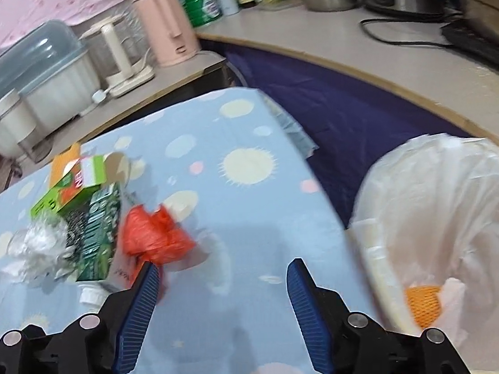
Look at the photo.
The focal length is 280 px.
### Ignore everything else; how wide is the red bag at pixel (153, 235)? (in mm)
~55 mm

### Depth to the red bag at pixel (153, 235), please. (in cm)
~24.6 cm

